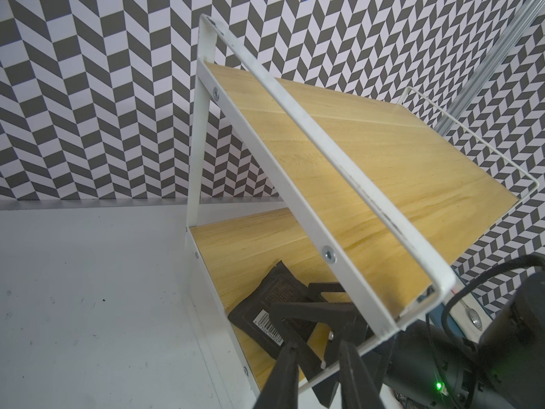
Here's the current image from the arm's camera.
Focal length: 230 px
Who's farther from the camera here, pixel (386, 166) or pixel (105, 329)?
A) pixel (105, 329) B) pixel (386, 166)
A
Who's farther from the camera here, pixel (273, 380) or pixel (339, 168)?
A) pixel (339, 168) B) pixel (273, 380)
A
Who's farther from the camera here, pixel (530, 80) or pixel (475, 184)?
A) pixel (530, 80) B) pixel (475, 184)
A
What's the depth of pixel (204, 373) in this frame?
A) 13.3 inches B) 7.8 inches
A
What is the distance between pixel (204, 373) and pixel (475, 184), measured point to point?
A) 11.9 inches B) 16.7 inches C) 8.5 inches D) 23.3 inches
B
